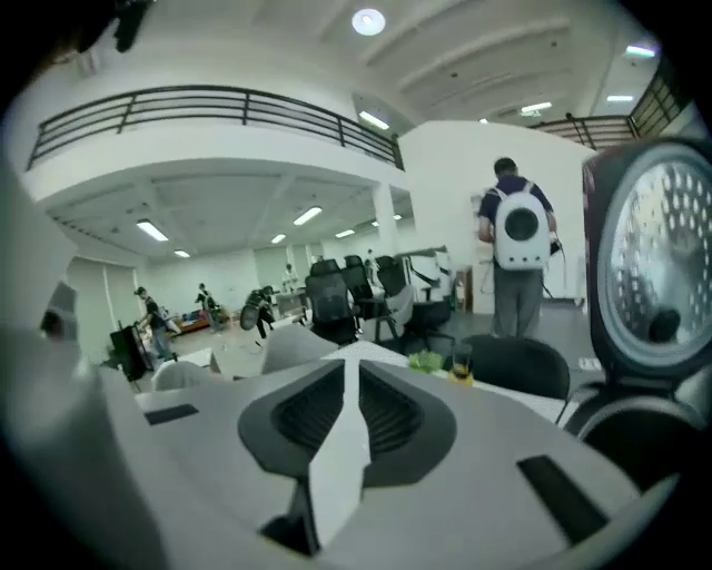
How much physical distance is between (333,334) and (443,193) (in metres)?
2.971

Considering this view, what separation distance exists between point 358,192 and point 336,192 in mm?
487

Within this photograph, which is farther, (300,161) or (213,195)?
(213,195)

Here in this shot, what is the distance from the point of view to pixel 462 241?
8.377 feet

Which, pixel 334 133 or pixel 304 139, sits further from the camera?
pixel 334 133

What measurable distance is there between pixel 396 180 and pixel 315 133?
1.683m

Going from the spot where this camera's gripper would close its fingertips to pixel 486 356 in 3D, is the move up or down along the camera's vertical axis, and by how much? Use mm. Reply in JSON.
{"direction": "down", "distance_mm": 199}

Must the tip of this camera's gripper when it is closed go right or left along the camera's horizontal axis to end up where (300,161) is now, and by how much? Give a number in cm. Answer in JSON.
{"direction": "left", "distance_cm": 63.0}

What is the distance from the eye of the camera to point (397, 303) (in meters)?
1.583

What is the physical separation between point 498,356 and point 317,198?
3.832 metres

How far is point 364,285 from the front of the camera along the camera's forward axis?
7.447ft

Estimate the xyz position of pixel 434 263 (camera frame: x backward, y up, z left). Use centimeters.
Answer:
(-206.3, 21.6, -104.1)

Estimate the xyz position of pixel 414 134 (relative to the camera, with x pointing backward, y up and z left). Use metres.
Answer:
(-2.736, 3.024, -1.245)

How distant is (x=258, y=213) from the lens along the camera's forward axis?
10.869ft

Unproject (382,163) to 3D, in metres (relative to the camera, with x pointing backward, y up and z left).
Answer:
(-2.631, 2.081, -0.495)

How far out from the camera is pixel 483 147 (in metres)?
1.899

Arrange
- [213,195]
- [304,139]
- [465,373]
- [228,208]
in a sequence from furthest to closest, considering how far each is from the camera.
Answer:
1. [228,208]
2. [213,195]
3. [304,139]
4. [465,373]

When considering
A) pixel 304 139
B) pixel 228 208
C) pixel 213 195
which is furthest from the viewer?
pixel 228 208

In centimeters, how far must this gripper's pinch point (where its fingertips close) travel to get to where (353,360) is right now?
56.5

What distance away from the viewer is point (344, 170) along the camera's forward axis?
2136 millimetres

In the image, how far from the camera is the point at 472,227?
7.773 ft

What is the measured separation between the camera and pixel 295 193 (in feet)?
9.645

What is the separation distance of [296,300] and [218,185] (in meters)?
3.677

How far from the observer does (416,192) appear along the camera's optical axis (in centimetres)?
307.2

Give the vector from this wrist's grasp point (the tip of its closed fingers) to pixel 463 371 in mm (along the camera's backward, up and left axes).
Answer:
(-129, -102, -192)

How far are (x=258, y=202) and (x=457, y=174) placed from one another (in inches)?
144.70

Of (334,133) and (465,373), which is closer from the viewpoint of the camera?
(465,373)
